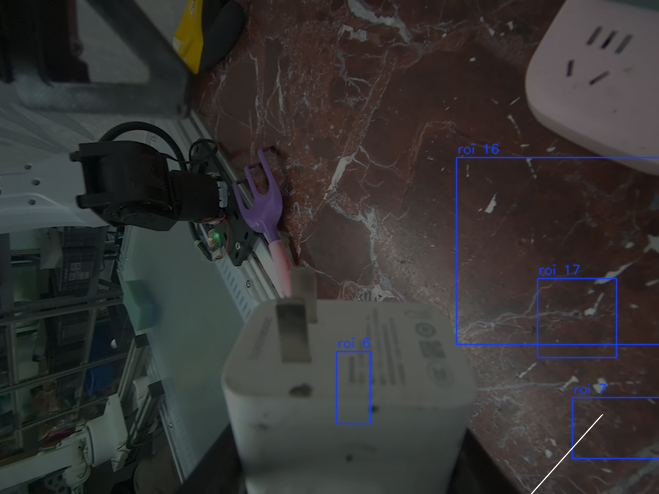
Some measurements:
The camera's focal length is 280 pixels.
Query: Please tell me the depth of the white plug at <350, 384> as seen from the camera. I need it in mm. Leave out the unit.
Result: 57
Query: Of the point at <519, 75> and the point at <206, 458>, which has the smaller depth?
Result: point at <206, 458>
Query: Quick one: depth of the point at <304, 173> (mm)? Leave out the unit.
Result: 311
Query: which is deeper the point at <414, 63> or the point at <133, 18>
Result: point at <414, 63>
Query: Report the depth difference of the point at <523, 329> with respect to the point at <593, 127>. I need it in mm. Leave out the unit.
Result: 48
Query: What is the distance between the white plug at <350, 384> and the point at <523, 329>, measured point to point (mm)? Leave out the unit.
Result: 178
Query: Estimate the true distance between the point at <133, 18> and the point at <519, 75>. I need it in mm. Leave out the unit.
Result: 206
